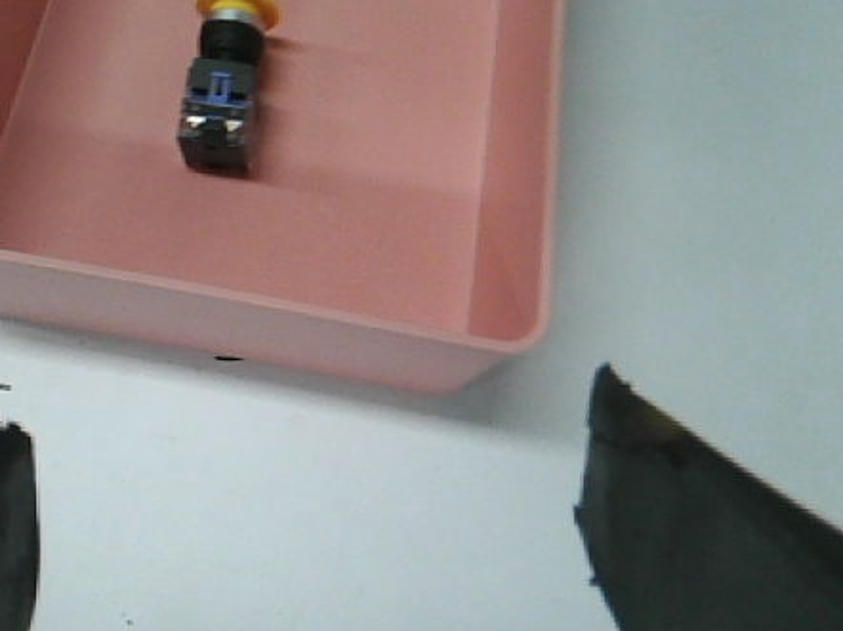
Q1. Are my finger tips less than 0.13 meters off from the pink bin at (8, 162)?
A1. nope

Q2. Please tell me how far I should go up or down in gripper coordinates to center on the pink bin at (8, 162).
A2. 0.054 meters down

